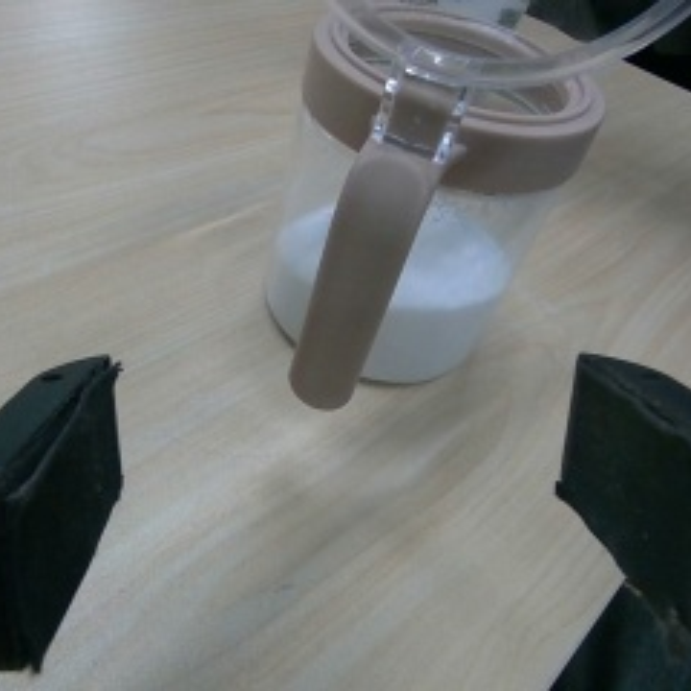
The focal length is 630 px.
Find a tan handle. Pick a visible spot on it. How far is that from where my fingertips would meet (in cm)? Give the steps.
Where the fingertips would meet: pixel (347, 387), depth ≈ 11.4 cm
Tan handle: pixel (393, 179), depth ≈ 13.0 cm
Forward = object depth - fingertip depth = 13.0 - 11.4 = 1.6 cm
Right of the fingertips ≈ 1.1 cm
Down from the fingertips ≈ -4.2 cm
Total distance = sqrt(forward^2 + right^2 + down^2) = sqrt(1.6^2 + 1.1^2 + (-4.2)^2) = 4.6 cm
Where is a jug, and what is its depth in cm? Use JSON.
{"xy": [453, 116], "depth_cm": 12.9}
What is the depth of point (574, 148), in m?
0.152
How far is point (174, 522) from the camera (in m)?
0.164
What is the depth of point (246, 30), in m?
0.404
